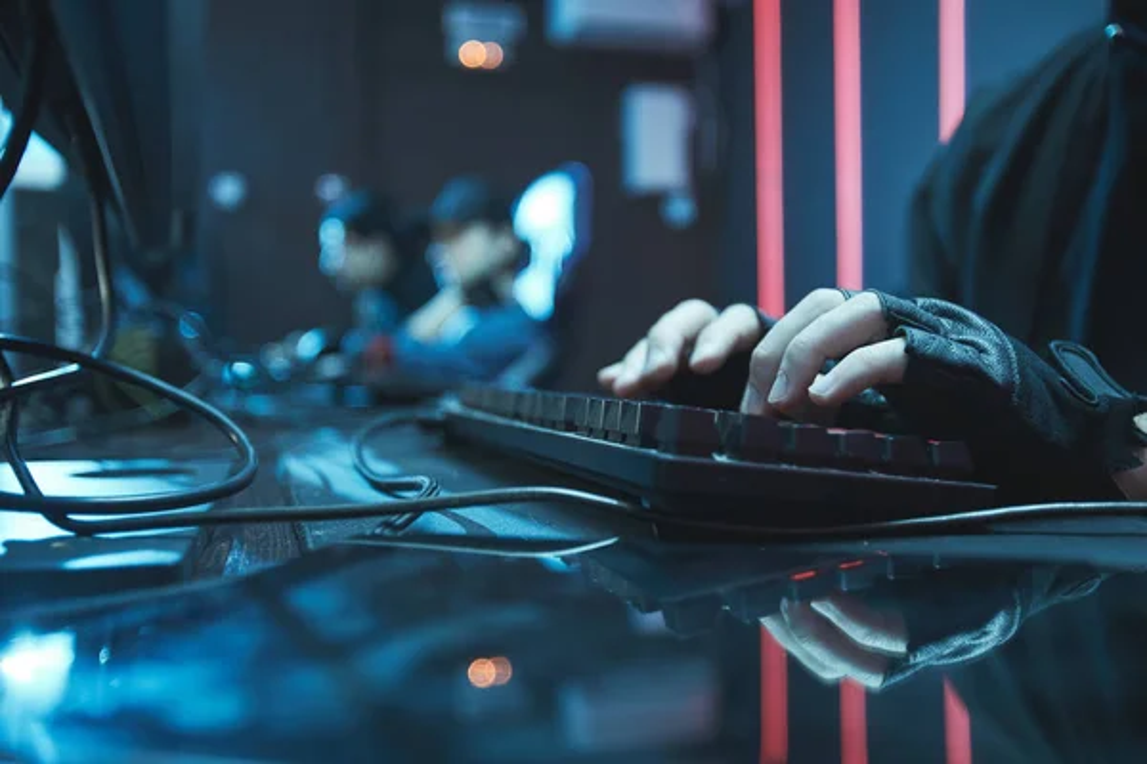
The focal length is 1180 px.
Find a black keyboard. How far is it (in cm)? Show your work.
Location: (723, 461)
Edge pixels: (444, 415), (991, 499)
Size in the image = sqrt((991 - 444)^2 + (499 - 415)^2) = 553 px
Real size: about 24.0 cm
Depth = focal length * real size / size in the image = 1180 * 24.0 / 553 = 51.2 cm
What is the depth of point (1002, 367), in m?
0.554
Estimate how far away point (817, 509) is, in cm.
51.5
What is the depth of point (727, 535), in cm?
50.4
